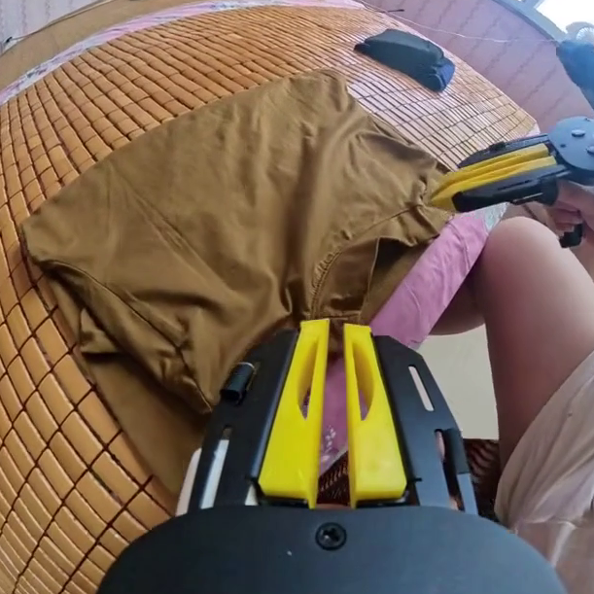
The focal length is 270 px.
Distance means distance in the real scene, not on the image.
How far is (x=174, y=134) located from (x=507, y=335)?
447 mm

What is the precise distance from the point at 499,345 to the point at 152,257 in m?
0.374

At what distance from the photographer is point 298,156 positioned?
277 mm

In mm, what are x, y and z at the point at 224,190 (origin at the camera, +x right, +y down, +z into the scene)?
(-70, -99, 244)

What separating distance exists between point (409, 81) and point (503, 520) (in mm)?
751

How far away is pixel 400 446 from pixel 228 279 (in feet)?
0.585

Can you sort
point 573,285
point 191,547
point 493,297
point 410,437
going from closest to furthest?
point 191,547 → point 410,437 → point 573,285 → point 493,297

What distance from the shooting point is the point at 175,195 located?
234 millimetres

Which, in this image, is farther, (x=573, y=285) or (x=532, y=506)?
(x=573, y=285)

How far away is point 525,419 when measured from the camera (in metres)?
0.199

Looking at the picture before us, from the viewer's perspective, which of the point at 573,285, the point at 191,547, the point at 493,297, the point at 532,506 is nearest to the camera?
the point at 191,547

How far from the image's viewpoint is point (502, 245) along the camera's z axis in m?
0.304

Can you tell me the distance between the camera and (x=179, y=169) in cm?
24.7

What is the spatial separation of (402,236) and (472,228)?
142 millimetres

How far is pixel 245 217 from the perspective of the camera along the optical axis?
236 mm

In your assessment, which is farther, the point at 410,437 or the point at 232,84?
the point at 232,84

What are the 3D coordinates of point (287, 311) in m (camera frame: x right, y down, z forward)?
(-0.008, 0.011, 0.214)

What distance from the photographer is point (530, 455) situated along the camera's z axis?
17.4cm

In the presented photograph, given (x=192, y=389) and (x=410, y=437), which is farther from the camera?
(x=192, y=389)

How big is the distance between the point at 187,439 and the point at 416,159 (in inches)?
15.49

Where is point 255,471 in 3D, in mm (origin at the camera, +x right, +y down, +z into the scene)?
(-12, 43, 61)

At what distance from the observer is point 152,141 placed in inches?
10.19

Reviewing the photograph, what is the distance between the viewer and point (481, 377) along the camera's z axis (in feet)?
2.698
